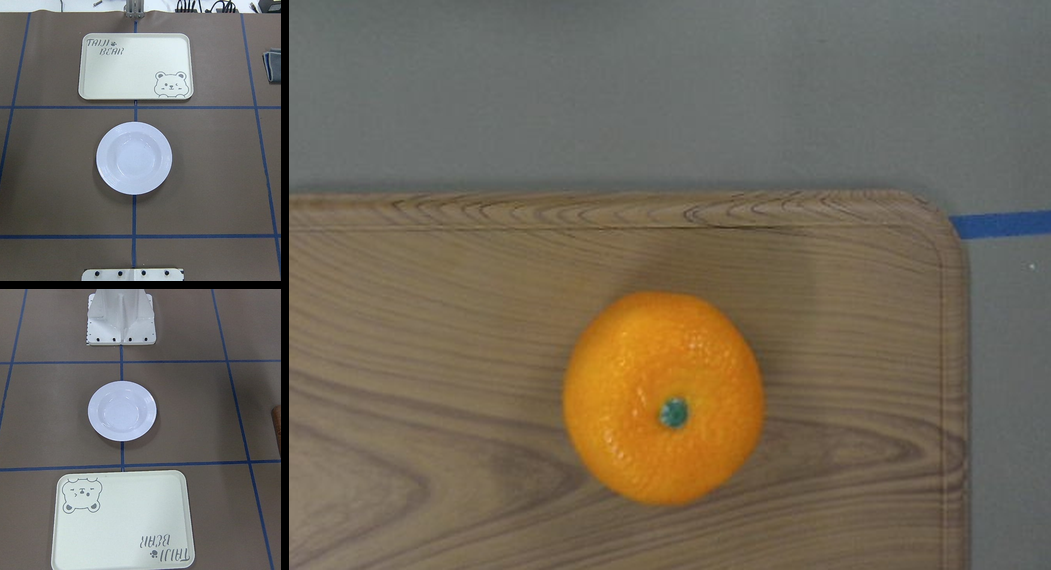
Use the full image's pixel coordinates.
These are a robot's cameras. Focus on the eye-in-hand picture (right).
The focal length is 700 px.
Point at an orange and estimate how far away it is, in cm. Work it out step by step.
Position in the image: (664, 395)
Endpoints: (598, 318), (727, 479)
Size in pixels = √((727 - 598)² + (479 - 318)²) = 206 px
Real size ≈ 6.8 cm
Depth = focal length · real size / size in pixels = 700 · 6.8 / 206 = 23.1 cm
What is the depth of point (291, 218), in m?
0.274
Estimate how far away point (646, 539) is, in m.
0.281
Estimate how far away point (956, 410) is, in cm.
28.5
